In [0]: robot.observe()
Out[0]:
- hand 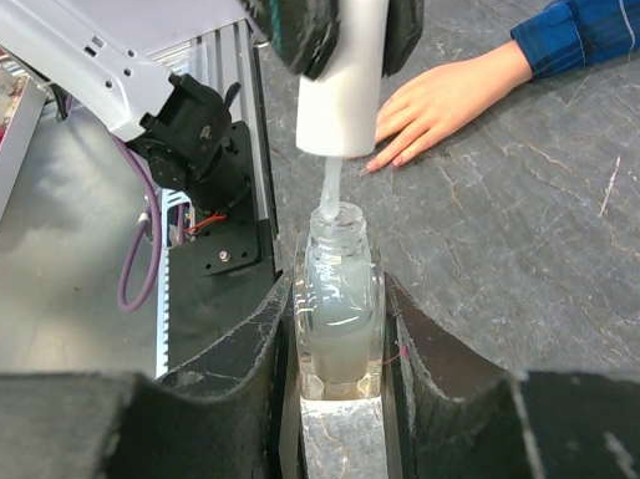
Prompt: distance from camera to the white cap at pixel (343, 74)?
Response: About 0.087 meters.

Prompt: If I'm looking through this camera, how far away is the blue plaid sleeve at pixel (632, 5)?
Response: The blue plaid sleeve at pixel (632, 5) sits about 0.431 meters away.

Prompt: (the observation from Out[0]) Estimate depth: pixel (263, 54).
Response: 0.660 meters.

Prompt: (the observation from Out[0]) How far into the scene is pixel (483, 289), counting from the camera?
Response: Pixel (483, 289) sits about 0.409 meters away.

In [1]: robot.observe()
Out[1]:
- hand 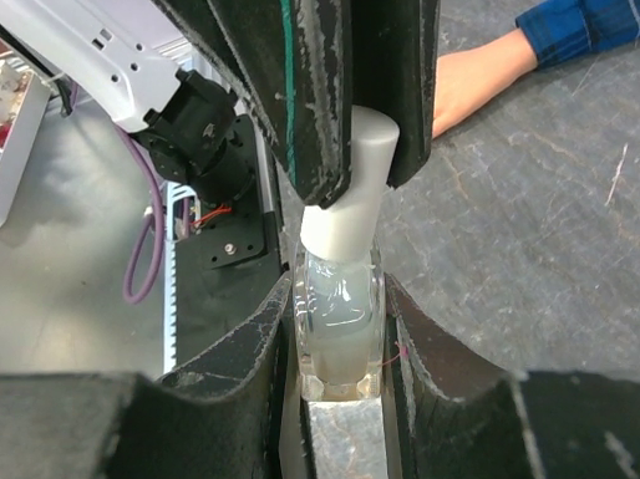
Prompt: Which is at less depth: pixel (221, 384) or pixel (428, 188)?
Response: Should be pixel (221, 384).

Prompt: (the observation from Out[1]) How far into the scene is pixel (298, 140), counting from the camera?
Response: It's roughly 0.088 meters from the lens.

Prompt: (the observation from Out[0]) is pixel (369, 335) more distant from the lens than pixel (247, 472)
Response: yes

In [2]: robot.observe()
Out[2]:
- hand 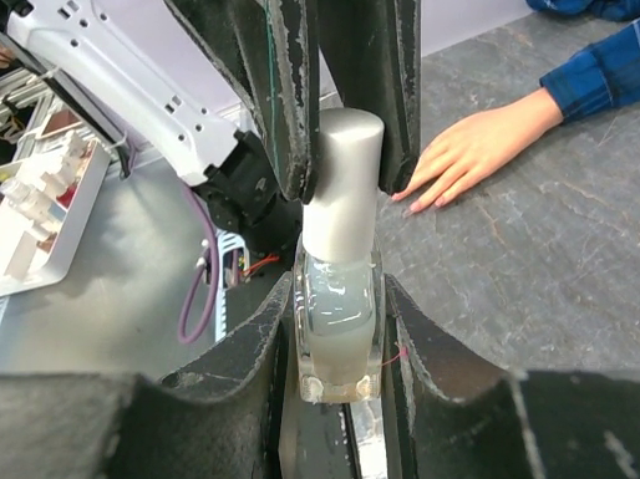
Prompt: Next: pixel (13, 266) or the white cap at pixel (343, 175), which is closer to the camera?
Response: The white cap at pixel (343, 175) is closest.

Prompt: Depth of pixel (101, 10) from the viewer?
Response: Depth: 0.404 meters.

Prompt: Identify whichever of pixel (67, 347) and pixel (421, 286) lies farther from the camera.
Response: Looks like pixel (67, 347).

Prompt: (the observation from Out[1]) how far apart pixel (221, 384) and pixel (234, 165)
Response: About 0.442 meters.

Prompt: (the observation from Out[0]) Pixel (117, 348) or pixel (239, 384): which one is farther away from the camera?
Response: That's pixel (117, 348).

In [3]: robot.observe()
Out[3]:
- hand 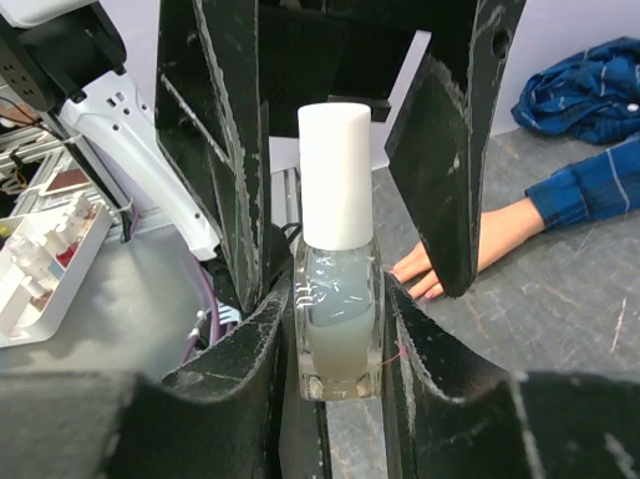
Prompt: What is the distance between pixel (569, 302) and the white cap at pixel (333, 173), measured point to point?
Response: Best guess: 0.493 meters.

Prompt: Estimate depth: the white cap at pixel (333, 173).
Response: Depth: 0.102 meters.

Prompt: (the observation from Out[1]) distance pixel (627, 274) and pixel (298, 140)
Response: Around 0.379 meters.

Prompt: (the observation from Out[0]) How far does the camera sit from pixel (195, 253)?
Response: Somewhere near 0.517 meters.

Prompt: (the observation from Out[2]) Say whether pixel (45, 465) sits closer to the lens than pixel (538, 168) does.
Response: yes

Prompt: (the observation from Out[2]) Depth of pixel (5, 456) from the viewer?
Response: It's roughly 0.033 meters from the lens.

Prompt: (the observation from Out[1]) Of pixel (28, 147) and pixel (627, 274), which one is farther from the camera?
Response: Pixel (28, 147) is deeper.

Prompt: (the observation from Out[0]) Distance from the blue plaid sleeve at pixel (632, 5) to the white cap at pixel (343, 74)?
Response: Around 0.490 meters.

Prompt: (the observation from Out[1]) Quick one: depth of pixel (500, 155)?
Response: Roughly 0.457 meters from the viewpoint.

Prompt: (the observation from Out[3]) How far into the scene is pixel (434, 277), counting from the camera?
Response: It's 0.566 meters away.

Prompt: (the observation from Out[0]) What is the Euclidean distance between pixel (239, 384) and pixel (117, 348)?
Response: The distance is about 0.471 meters.

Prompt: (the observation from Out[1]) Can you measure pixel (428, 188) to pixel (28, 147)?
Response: Roughly 0.578 meters in a straight line.

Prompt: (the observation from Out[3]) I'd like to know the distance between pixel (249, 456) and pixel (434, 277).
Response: Just about 0.500 meters.

